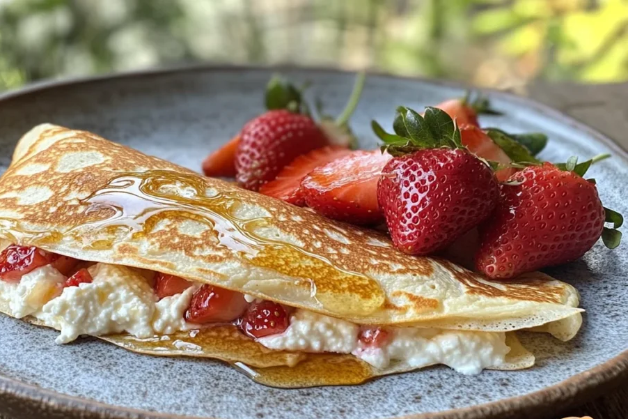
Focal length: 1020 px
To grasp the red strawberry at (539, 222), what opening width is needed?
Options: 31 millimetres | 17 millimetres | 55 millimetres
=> 31 millimetres
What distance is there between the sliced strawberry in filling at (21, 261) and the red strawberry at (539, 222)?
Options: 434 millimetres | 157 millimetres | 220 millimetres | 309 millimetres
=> 157 millimetres
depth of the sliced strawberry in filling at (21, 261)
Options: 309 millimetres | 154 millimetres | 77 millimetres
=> 309 millimetres
